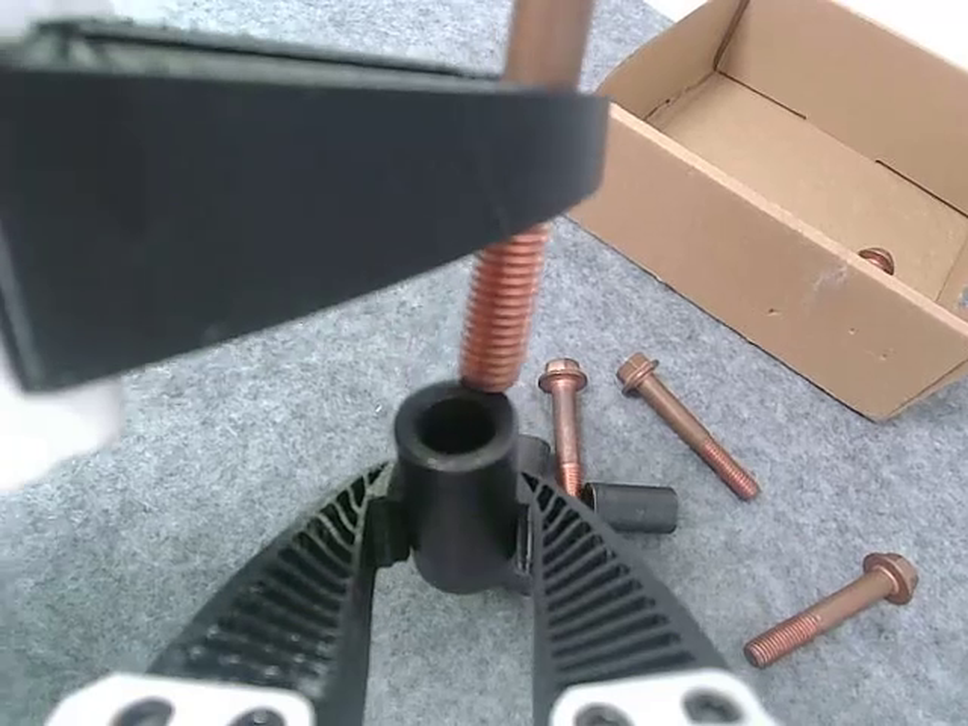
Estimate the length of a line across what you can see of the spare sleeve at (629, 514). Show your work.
True span ≈ 1.8 cm
Endpoints: (629, 484), (629, 533)
Span in the image = 533 - 484 = 49 px
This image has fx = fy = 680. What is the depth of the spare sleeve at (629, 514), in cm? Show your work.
Depth = focal length · true span / span in the image = 680 · 1.8 / 49 = 25.0 cm
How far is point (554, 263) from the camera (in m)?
0.336
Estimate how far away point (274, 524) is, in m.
0.249
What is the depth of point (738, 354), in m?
0.325
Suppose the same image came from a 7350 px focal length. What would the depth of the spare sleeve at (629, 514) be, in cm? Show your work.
Depth = focal length · true span / span in the image = 7350 · 1.8 / 49 = 270.0 cm
